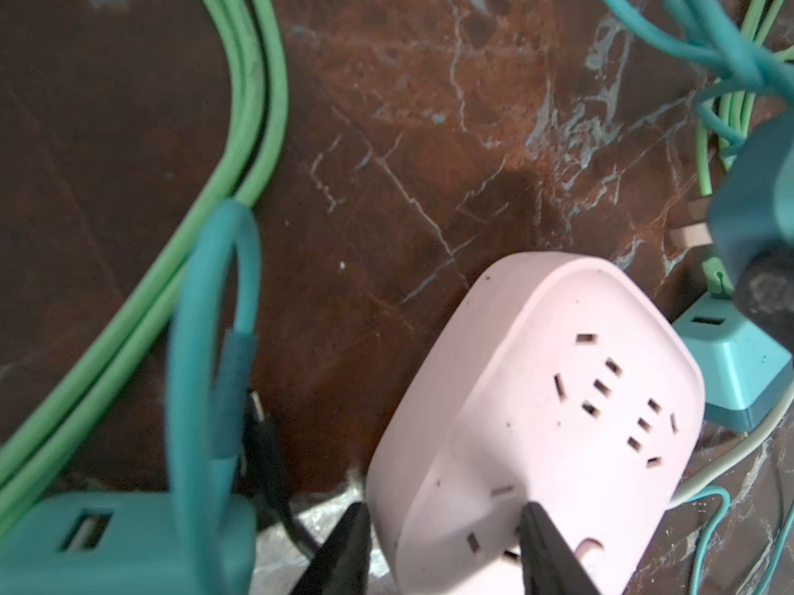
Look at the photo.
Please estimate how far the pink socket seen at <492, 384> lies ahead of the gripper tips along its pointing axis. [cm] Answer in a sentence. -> The forward offset of the pink socket seen at <492, 384> from the gripper's fingertips along the tool axis is 0.7 centimetres.
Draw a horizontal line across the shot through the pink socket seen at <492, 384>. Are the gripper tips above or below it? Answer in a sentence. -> The gripper tips appear below the pink socket seen at <492, 384> in the shot.
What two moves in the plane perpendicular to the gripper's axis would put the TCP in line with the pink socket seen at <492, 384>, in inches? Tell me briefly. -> Move 0.5 inches to the right and 1.4 inches up.
